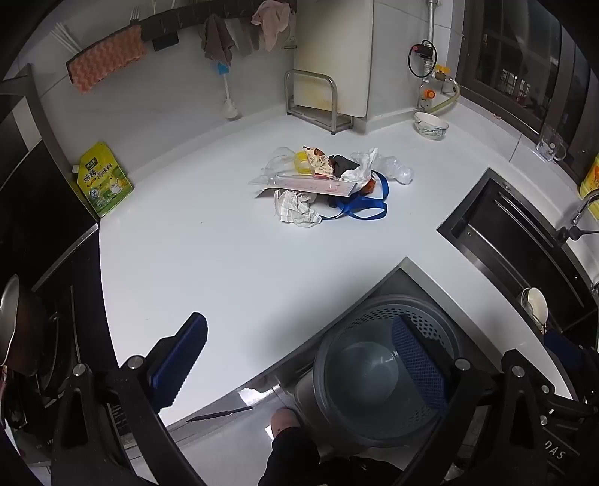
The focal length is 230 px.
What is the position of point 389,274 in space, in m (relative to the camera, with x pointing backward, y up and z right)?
(-0.331, -0.037, 0.137)

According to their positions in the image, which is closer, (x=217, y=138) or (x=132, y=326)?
(x=132, y=326)

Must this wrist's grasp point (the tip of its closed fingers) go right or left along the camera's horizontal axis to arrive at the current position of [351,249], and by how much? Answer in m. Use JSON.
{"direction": "right", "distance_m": 0.080}

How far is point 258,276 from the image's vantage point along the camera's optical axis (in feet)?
1.078

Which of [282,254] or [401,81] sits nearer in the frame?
[282,254]

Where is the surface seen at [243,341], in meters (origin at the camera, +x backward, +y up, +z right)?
(-0.274, -0.117, -0.073)

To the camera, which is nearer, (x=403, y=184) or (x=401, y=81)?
(x=403, y=184)

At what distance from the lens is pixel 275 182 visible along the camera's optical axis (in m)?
0.390

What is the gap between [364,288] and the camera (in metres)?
0.311

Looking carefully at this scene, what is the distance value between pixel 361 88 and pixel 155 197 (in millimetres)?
550

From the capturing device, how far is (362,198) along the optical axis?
398 mm

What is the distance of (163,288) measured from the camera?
12.64 inches

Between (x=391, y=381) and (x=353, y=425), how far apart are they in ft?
0.918

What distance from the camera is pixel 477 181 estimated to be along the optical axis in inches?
17.96

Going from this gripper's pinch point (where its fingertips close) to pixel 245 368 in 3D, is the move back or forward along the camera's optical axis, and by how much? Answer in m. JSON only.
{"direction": "forward", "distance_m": 0.123}

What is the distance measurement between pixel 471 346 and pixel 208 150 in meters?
0.757

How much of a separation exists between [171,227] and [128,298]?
0.534ft

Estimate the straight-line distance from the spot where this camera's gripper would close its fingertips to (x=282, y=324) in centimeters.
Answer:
16.9

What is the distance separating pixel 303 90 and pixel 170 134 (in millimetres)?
396

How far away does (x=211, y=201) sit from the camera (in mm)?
429

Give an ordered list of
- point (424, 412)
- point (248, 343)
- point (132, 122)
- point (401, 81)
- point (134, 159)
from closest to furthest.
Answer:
1. point (248, 343)
2. point (424, 412)
3. point (132, 122)
4. point (134, 159)
5. point (401, 81)

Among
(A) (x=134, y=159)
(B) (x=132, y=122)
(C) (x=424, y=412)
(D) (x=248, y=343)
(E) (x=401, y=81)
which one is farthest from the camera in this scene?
(E) (x=401, y=81)

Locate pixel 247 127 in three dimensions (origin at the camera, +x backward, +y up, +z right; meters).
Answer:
(-0.620, 0.377, -0.162)

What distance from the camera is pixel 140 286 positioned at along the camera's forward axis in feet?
1.061

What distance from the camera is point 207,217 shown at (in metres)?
0.405

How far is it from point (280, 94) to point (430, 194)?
21.31 inches

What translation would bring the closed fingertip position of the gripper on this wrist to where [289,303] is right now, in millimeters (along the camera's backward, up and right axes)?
(-174, -36, -14)
